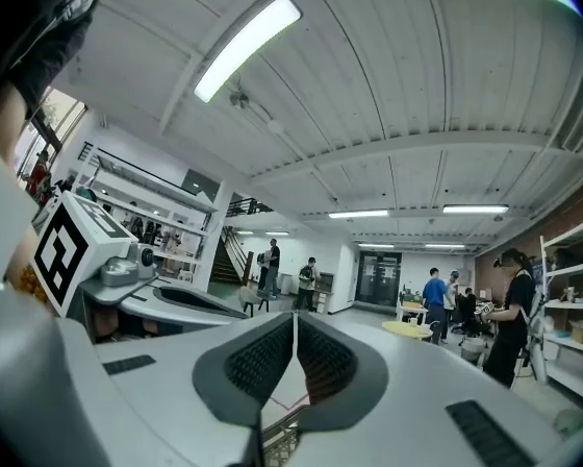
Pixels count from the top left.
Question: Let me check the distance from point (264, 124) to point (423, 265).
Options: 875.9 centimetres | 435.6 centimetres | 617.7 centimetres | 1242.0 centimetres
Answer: 617.7 centimetres

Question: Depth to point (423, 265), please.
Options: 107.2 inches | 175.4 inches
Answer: 175.4 inches

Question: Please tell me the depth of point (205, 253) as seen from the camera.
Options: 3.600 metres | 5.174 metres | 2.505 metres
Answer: 2.505 metres

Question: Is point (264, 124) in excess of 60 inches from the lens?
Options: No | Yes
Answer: Yes

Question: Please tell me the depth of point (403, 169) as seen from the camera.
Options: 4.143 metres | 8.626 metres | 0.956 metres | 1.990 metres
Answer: 1.990 metres

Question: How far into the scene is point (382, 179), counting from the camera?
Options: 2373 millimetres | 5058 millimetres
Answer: 2373 millimetres

